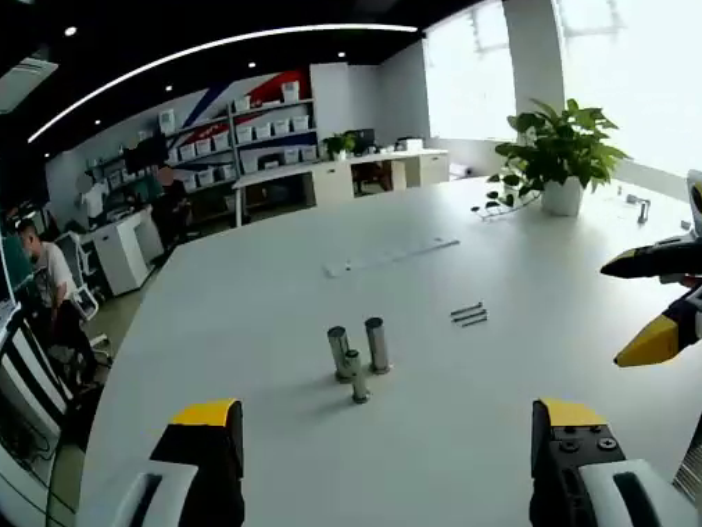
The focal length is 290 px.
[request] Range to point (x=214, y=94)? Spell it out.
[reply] four hundred thirty-three centimetres
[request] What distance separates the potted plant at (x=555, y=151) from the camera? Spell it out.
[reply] sixty-two centimetres
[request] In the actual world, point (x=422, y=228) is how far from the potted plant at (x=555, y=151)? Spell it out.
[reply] forty-four centimetres
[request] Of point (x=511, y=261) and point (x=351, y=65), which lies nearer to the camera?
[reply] point (x=511, y=261)
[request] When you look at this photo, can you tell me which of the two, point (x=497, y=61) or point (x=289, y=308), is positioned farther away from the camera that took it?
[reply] point (x=497, y=61)
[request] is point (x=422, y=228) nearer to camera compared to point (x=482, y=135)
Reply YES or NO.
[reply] YES
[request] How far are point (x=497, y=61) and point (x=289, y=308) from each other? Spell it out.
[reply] three hundred fifty-seven centimetres
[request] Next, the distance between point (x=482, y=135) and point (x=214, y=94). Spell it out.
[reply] four hundred fifty-six centimetres
